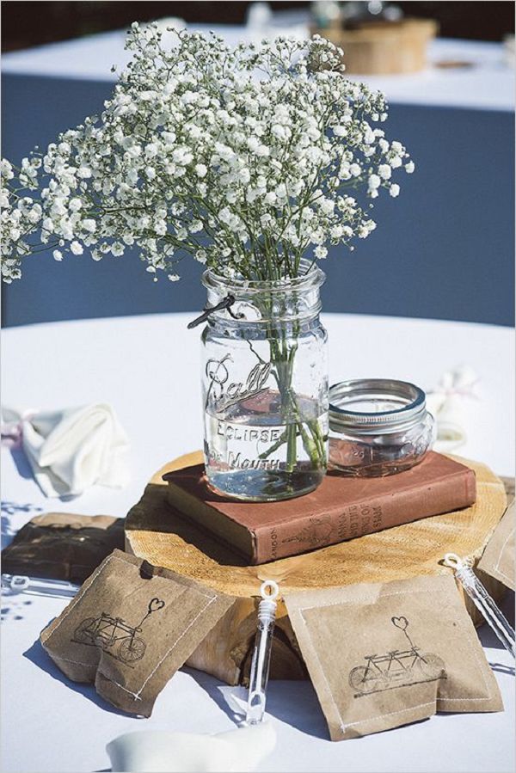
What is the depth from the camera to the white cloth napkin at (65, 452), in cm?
164.5
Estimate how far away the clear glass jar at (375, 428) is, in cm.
144.3
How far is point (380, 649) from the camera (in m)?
1.29
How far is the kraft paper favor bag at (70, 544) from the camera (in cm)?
148.3
